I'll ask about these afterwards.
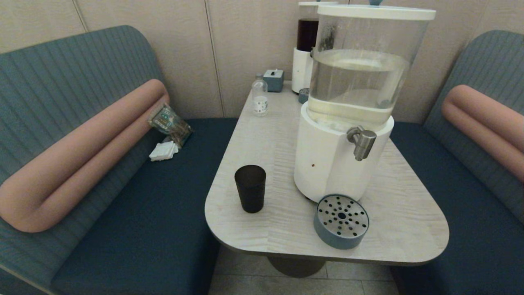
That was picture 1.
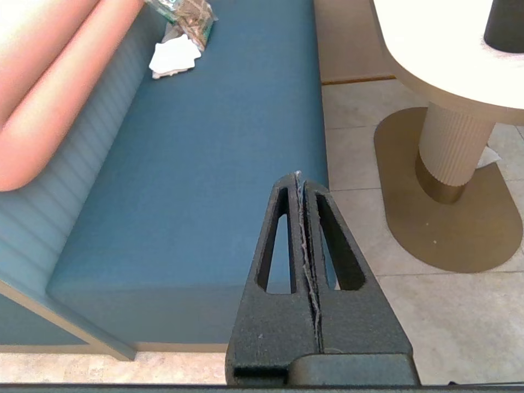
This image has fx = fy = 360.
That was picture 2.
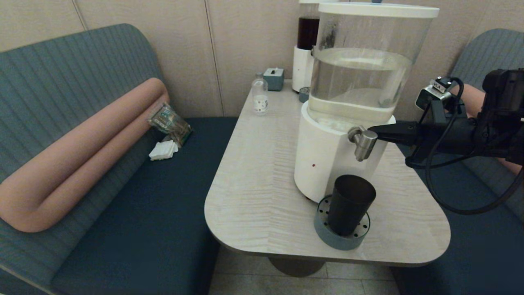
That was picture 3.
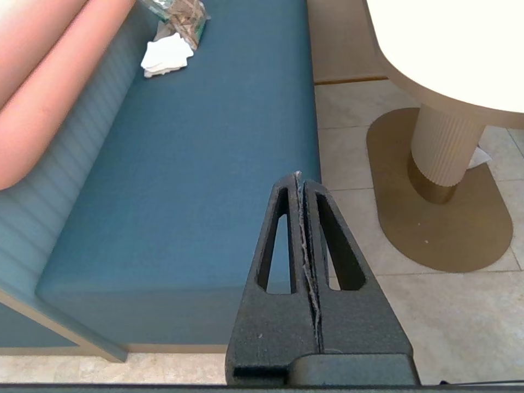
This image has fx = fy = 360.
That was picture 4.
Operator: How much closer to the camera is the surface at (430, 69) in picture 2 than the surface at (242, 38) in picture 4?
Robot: 76.6 centimeters
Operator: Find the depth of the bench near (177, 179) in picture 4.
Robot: 76.1 centimeters
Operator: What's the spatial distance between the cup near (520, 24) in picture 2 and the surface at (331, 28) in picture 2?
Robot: 130.7 centimeters
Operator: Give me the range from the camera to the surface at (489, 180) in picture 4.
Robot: 123.9 centimeters
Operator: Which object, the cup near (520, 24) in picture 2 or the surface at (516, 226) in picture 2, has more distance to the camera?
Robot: the surface at (516, 226) in picture 2
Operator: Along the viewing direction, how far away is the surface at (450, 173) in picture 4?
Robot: 103.7 centimeters
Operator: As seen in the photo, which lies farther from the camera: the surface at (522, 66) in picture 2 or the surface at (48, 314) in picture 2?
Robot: the surface at (48, 314) in picture 2
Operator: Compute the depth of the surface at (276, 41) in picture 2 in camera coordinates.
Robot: 106.8 centimeters
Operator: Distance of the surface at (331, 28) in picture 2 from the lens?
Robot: 151.4 centimeters
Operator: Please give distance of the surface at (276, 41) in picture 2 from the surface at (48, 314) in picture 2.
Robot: 92.1 centimeters
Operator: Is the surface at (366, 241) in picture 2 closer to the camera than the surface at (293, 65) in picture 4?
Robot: no
